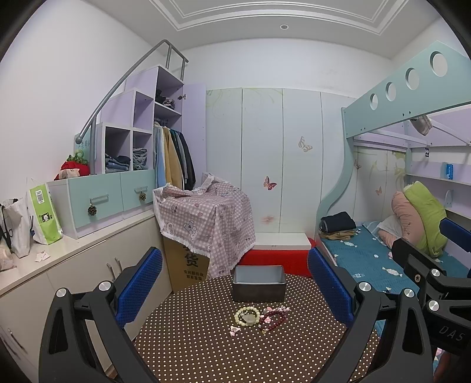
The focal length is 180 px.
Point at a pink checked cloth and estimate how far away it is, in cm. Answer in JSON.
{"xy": [206, 218], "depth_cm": 106.8}
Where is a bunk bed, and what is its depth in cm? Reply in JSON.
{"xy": [382, 253], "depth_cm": 104.8}
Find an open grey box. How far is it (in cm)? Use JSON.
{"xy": [259, 283], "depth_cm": 43.1}
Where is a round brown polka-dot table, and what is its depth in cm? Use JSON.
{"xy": [206, 347], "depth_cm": 28.6}
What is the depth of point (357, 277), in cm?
85.5
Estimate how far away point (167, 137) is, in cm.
135.1
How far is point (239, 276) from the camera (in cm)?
46.9
